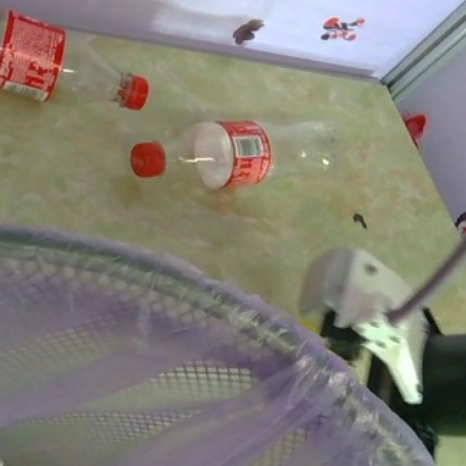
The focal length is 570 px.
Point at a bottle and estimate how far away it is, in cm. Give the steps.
Location: (229, 153)
Opposite edges: (233, 121), (233, 186)
Size in the image = 186 - 121 = 65 px
Physical size ≈ 6.0 cm
Distance from the camera = focal length · physical size / size in the image = 570 · 6.0 / 65 = 52.6 cm
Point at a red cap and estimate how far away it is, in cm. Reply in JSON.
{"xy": [148, 157], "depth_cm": 48.0}
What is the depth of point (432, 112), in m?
0.861
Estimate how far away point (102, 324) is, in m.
0.145
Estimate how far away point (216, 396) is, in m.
0.165
